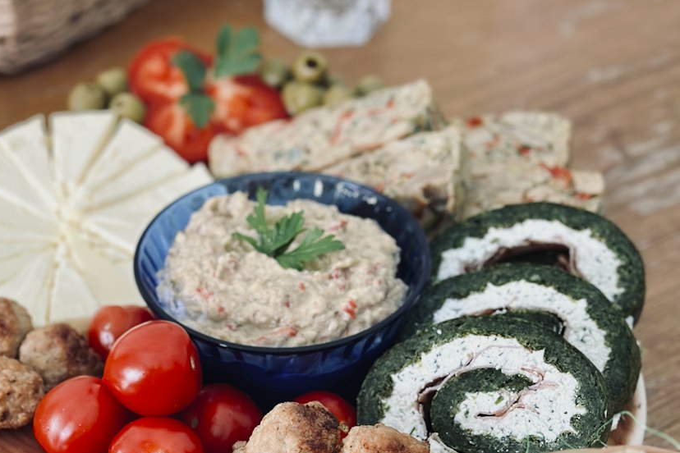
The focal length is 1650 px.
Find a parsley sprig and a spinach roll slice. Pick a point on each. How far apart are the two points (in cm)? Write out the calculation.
Parsley sprig: at (285, 236), depth ≈ 65.6 cm
Spinach roll slice: at (488, 393), depth ≈ 59.8 cm
Gap across the image ≈ 9.6 cm
Depth gap = 65.6 - 59.8 = 5.8 cm
Distance = √(gap across the image² + depth gap²) = √(9.6² + 5.8²) = 11.2 cm
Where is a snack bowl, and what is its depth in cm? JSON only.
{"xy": [304, 359], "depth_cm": 63.6}
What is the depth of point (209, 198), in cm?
70.3
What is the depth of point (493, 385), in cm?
59.8
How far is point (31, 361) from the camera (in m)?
0.650
